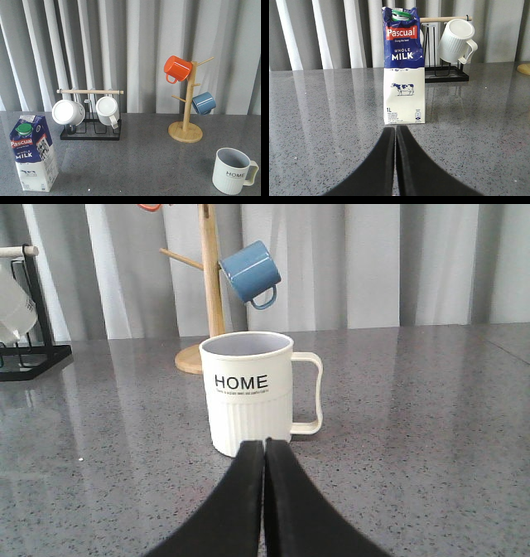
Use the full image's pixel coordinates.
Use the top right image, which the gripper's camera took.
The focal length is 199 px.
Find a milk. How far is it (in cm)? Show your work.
Location: (403, 69)
Edges: (384, 65), (424, 65)
Size in the image = 424 - 384 = 40 px
Physical size ≈ 6.4 cm
Distance = focal length · physical size / size in the image = 199 · 6.4 / 40 = 31.8 cm
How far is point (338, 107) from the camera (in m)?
0.440
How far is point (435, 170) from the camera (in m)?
0.070
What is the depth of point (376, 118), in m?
0.388
